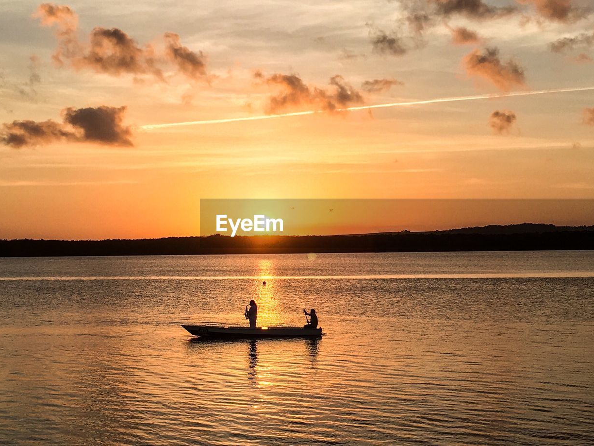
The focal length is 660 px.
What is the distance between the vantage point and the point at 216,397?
2754 cm

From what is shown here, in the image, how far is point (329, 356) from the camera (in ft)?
126

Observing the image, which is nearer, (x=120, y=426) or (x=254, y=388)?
(x=120, y=426)

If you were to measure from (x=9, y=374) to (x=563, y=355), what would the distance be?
29893mm

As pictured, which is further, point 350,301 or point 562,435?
point 350,301

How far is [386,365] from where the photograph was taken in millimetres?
34902

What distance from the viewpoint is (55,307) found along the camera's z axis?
74.2 metres

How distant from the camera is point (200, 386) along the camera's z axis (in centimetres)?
2972

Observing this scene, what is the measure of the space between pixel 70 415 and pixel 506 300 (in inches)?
2438

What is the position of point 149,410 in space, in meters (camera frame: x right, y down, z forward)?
(-5.74, 7.32, 25.61)

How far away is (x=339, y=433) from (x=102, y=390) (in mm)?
12471

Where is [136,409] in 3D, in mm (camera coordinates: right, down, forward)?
(-6310, 7345, 25837)

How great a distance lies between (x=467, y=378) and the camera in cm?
3098

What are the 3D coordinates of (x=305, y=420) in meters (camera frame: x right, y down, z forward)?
(0.31, 7.18, 23.92)

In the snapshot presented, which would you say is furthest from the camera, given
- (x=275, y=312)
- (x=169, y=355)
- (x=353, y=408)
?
(x=275, y=312)

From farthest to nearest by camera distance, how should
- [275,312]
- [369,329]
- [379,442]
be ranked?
1. [275,312]
2. [369,329]
3. [379,442]

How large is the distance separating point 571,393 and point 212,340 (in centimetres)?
2521

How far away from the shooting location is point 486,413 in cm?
2467

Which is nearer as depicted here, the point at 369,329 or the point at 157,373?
the point at 157,373

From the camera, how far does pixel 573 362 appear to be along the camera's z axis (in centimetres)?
3484

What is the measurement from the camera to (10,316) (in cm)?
6390

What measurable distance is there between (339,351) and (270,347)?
16.0 feet

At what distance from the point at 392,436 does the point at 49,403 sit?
14.4 metres
